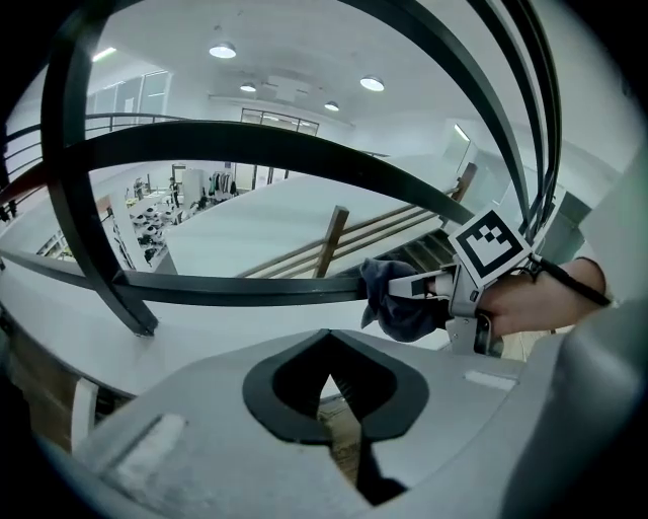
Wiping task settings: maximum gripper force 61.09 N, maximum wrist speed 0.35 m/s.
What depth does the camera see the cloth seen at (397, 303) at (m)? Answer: 0.21 m.
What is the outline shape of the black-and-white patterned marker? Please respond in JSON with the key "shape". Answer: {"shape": "square"}
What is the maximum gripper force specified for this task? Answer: 61.09 N
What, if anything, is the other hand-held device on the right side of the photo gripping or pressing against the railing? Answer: It is holding a dark, bunched-up cloth against the railing.
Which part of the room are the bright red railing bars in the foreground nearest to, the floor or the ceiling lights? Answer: The railing bars are black, not red.
